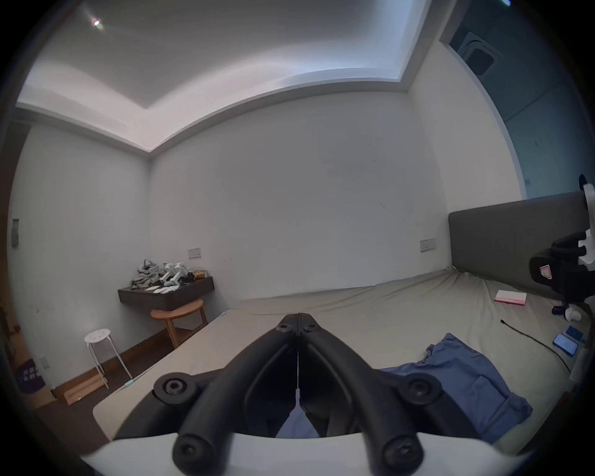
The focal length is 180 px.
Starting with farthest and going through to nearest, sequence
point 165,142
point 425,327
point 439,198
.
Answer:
point 165,142, point 439,198, point 425,327

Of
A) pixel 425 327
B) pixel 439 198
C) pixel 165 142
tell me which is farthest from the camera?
pixel 165 142

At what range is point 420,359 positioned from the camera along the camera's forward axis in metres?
0.429

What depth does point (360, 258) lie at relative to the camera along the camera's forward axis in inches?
53.63

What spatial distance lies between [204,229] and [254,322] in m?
1.051

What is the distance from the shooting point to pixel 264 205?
147.0 cm

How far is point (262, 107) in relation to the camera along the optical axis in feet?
4.745

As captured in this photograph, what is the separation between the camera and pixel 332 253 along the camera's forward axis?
139.5cm

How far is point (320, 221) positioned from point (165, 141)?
203.4 cm

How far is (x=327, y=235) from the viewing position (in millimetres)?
1399

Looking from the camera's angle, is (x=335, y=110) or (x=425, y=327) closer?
(x=425, y=327)

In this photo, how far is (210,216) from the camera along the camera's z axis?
5.100ft

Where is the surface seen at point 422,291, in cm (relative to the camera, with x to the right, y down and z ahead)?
(85.0, 35.7, 97.1)

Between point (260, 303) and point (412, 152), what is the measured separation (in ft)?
6.187

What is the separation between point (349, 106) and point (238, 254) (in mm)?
1749

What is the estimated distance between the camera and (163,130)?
153.5cm

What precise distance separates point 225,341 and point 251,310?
0.441 metres

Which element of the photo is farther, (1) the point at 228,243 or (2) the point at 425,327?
(1) the point at 228,243

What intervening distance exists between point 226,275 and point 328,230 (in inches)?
40.40

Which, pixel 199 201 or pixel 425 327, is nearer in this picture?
pixel 425 327

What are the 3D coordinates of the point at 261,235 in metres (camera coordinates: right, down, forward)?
(-0.308, -0.024, 1.481)

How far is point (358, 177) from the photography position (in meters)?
1.346

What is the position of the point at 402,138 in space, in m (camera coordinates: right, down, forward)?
(0.964, -0.920, 1.266)
